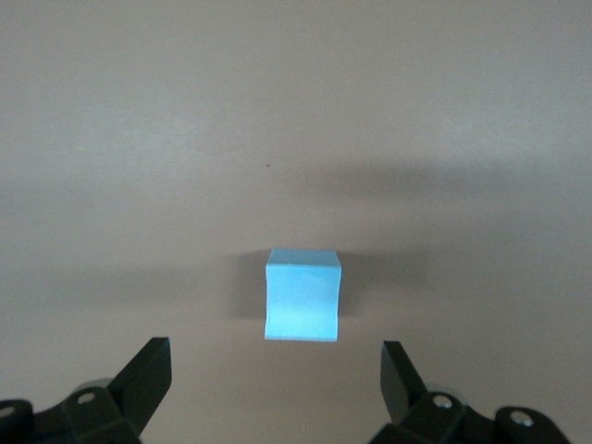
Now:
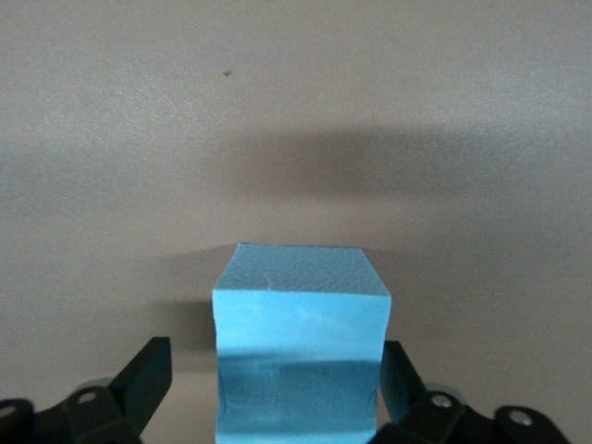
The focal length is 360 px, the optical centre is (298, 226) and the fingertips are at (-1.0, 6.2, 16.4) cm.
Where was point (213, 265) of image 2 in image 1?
[259, 259]
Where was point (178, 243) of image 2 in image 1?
[241, 248]
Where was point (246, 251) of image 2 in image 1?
[276, 251]
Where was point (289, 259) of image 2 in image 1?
[298, 254]
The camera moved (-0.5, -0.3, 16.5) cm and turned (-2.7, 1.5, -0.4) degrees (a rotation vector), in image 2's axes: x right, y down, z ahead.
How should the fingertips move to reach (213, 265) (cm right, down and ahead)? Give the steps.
In image 1: (259, 259)
Lens distortion: small
Corrected for the turn = (259, 259) rotated by (2.7, -1.5, 0.4) degrees = (249, 242)
Shift in x = 249 - 213 = 36 px
Pixels from centre = 249 - 298 = -49 px
Depth = (focal length * move right - pixels from centre * move ahead) / shift = (360 * (-0.5) - (-49) * 16.5) / 36 = (-180 - (-808.5)) / 36 = 628.5 / 36 = 17.5 cm
Right of the camera = (x - centre x) * depth / focal length = (213 - 298) * 17.5 / 360 = -4.1 cm
Down from the camera = (y - centre y) * depth / focal length = (265 - 226) * 17.5 / 360 = 1.9 cm
Offset = (right, down, depth) - fingertips = (-4.1, 1.9, 17.5) - (-1.0, 6.2, 16.4) = (-3.1, -4.3, 1.1) cm
Between the fingers? no
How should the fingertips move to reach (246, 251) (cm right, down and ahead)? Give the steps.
In image 1: (276, 251)
Lens distortion: small, but the shift is too small to rely on once the turn is undone
Estimated depth: about 15.5 cm
Right of the camera = (x - centre x) * depth / focal length = (246 - 298) * 15.5 / 360 = -2.2 cm
Down from the camera = (y - centre y) * depth / focal length = (251 - 226) * 15.5 / 360 = 1.1 cm
Offset = (right, down, depth) - fingertips = (-2.2, 1.1, 15.5) - (-1.0, 6.2, 16.4) = (-1.2, -5.1, -0.9) cm
Between the fingers? no
